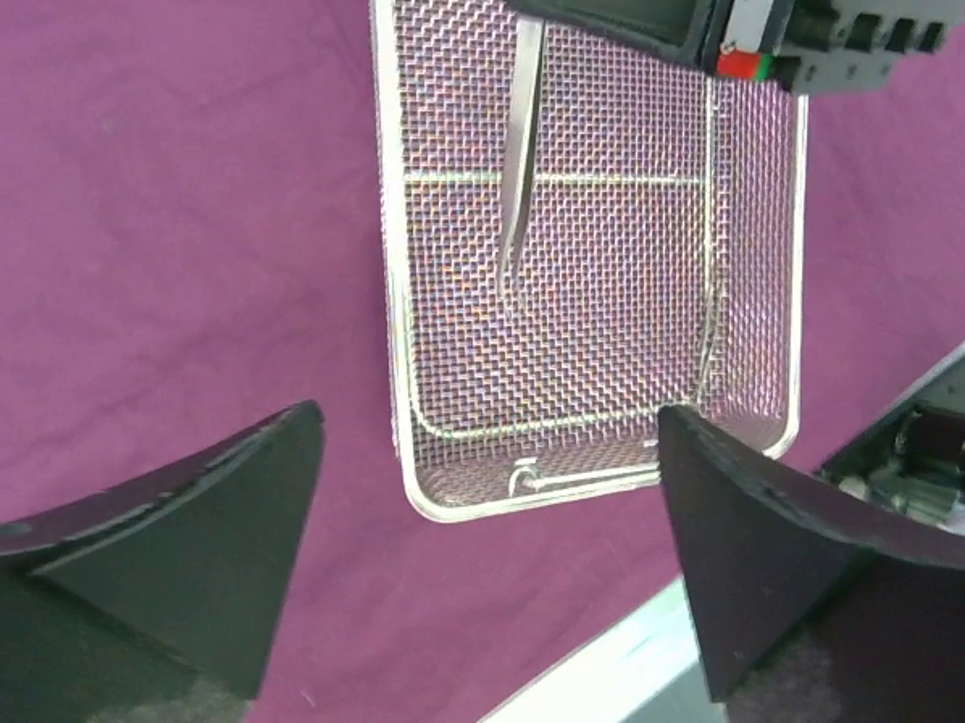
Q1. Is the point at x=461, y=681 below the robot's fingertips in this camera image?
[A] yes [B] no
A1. [A]

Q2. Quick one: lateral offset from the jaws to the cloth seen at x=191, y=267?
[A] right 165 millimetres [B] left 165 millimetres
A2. [B]

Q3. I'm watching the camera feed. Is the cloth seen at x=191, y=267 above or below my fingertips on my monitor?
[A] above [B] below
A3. [A]

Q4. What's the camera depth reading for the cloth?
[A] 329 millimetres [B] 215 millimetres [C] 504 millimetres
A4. [A]

